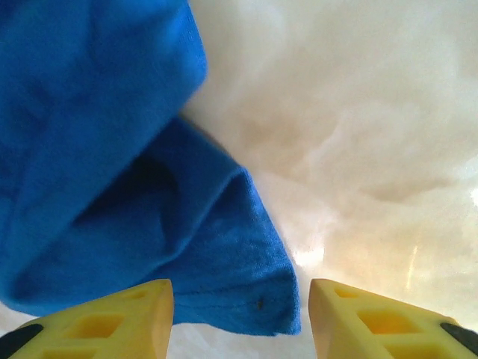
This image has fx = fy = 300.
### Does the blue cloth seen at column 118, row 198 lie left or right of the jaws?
left

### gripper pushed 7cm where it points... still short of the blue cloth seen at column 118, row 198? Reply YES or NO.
NO

